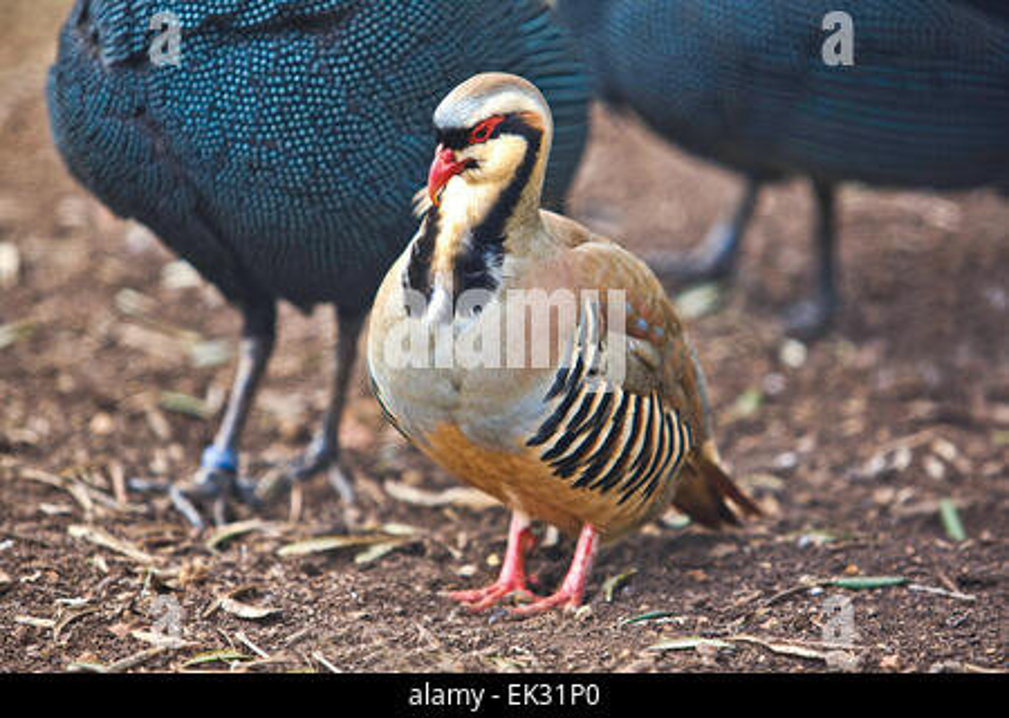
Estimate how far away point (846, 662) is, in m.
3.193
